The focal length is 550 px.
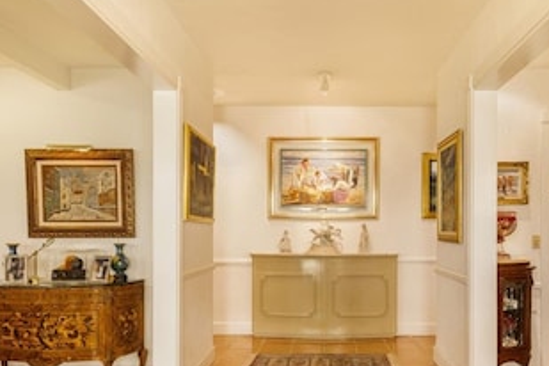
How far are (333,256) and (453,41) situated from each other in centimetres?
272

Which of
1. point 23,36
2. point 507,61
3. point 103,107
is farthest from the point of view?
point 103,107

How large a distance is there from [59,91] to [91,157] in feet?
1.99

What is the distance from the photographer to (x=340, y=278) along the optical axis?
603 centimetres

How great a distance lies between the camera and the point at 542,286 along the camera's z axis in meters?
4.26

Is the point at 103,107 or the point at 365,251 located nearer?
the point at 103,107

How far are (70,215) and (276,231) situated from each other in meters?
2.49

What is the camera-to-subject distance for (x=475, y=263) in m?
3.68

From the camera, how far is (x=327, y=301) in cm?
600

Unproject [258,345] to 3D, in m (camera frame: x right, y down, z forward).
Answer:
(-0.16, 1.72, 5.67)

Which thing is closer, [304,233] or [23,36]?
[23,36]

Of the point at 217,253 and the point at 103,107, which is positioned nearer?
the point at 103,107

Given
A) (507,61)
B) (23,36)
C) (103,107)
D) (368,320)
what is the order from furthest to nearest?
(368,320) > (103,107) > (23,36) > (507,61)

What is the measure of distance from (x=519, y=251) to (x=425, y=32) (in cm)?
197

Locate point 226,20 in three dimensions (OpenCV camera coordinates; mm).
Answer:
(-310, -1094, 3943)

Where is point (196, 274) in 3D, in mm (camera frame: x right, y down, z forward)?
(-604, 731, 4342)

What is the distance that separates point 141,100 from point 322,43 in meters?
1.55

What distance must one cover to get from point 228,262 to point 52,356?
2662 mm

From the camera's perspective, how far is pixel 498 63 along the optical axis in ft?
10.5

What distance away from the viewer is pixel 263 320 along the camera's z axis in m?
6.11

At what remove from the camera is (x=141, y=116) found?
4.70 metres

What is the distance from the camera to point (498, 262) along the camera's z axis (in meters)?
4.02

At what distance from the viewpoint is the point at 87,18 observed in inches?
104
